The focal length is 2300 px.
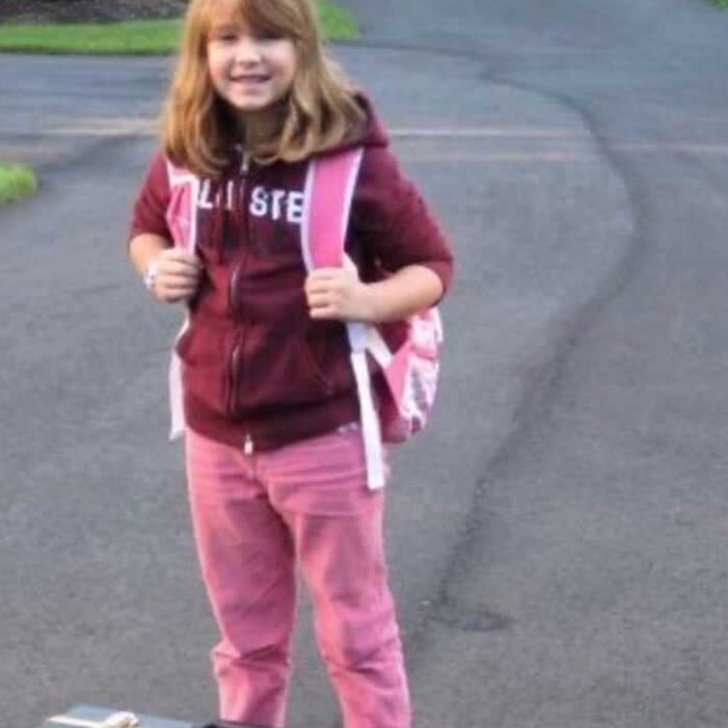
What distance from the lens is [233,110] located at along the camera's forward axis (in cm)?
409

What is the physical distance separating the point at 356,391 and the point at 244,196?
15.6 inches

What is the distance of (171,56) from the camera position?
2330 cm

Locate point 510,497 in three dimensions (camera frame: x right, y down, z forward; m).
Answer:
(0.45, 0.41, 7.02)

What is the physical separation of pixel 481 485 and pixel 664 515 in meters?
0.62

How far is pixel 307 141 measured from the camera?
397 cm

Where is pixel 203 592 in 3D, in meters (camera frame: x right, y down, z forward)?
(-0.42, 0.60, 6.03)

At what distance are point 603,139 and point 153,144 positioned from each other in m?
3.18

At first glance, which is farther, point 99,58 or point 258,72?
point 99,58

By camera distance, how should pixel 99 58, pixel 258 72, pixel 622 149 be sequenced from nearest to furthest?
1. pixel 258 72
2. pixel 622 149
3. pixel 99 58

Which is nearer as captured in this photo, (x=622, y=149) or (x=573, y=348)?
(x=573, y=348)

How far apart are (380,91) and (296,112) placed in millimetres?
15738

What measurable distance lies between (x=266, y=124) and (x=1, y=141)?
1238 centimetres

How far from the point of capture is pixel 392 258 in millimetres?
4092

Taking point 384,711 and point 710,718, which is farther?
point 710,718

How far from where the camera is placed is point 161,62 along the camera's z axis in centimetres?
2270

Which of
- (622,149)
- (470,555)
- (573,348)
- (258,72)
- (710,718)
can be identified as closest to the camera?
(258,72)

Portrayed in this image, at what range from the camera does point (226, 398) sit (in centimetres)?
409

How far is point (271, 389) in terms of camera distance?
159 inches

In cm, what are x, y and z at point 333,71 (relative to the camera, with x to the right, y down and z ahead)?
(-5, -52, 407)

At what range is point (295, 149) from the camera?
3.97 meters

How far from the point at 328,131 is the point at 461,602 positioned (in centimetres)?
226

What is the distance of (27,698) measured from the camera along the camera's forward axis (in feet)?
17.0
